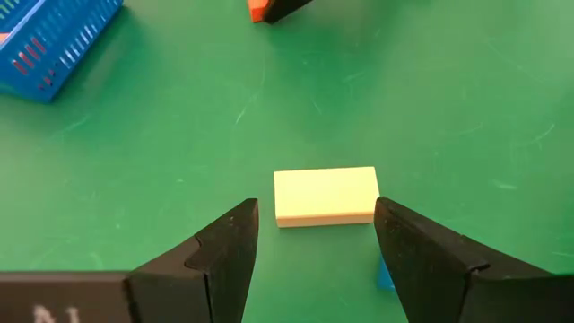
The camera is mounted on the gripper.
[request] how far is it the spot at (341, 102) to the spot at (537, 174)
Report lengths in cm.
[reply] 14.5 centimeters
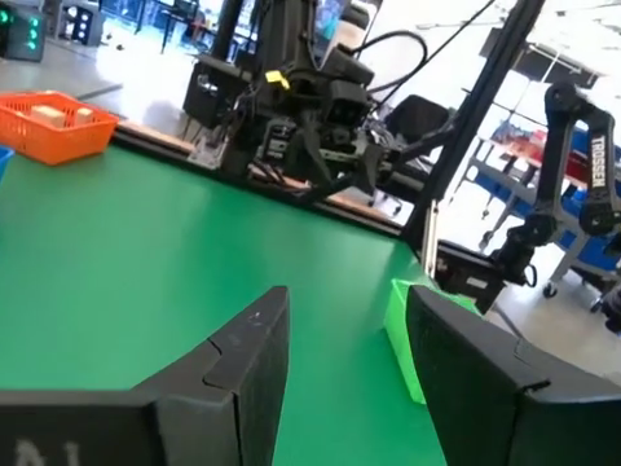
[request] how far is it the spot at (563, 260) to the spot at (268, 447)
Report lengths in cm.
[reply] 409.7 centimeters
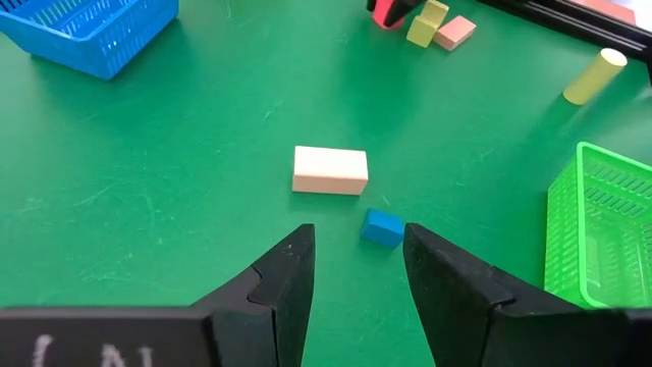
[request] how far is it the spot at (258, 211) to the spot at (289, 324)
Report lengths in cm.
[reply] 20.4 centimeters
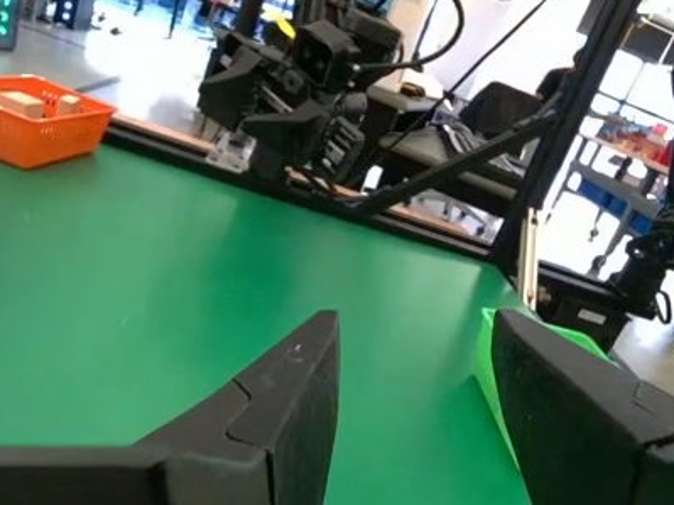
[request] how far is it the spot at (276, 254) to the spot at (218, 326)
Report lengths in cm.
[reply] 16.6 centimeters
